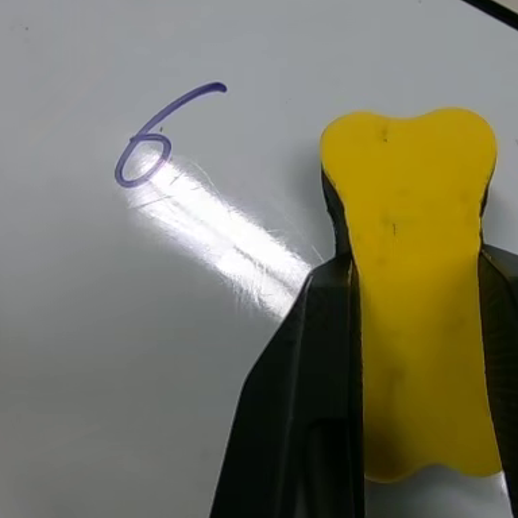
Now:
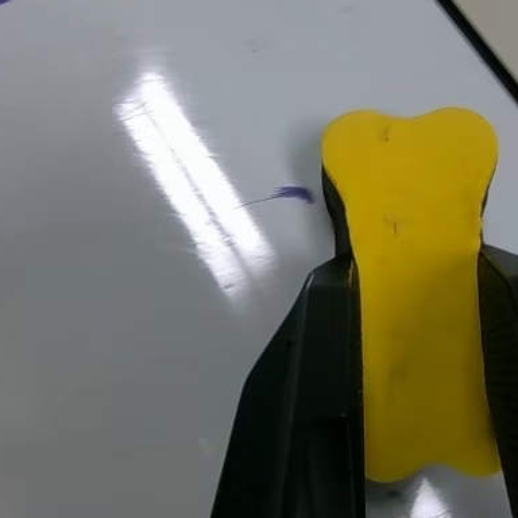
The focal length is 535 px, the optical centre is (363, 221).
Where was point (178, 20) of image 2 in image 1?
out of view
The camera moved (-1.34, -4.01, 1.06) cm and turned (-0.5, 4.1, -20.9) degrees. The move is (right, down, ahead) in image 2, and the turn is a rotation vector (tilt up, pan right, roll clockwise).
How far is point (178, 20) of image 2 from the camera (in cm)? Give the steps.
Match in image 1: out of view, so can't triangulate
Estimated depth: about 12.9 cm
